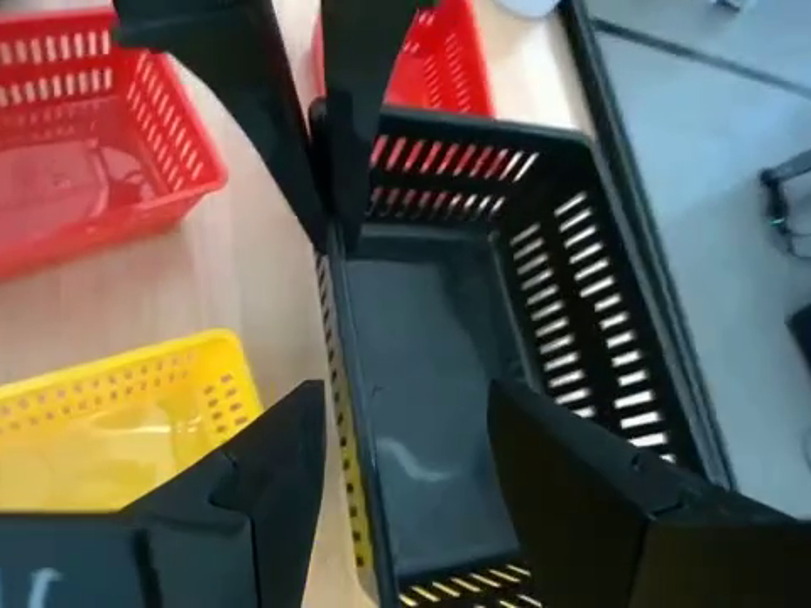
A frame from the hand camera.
- If one sentence says the yellow basket at 68,439 is not left of centre and another says the yellow basket at 68,439 is not right of centre, which sentence is correct, the first or the second? Return JSON.
- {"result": "the second"}
- To put the yellow basket at 68,439 dead centre, is aiming the camera a bit more to the left the correct fix? Return JSON.
- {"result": "yes"}
- Looking at a transparency of this image from its reverse side, is the red basket at 16,151 to the right or left? Return JSON.
- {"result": "right"}
